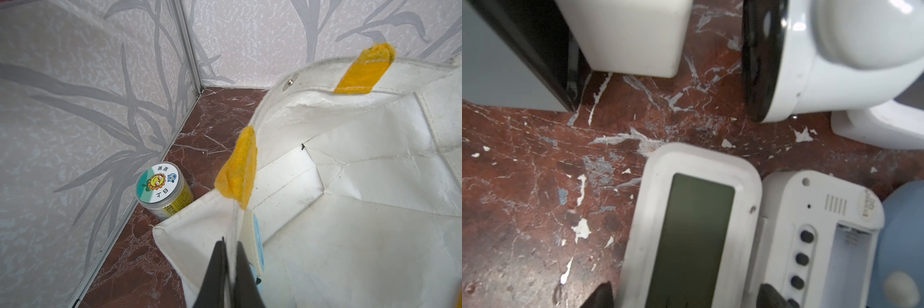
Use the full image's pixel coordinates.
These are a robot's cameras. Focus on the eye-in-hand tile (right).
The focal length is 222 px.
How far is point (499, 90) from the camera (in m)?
0.084
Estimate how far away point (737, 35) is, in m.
0.141
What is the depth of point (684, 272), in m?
0.097
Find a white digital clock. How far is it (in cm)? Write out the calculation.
Pixel: (689, 248)
Opposite edges: (627, 244), (747, 268)
Apparent size = √((747 - 627)² + (268 - 244)²) = 122 px
Physical size ≈ 5.4 cm
Depth = focal length × physical size / apparent size = 222 × 5.4 / 122 = 9.8 cm
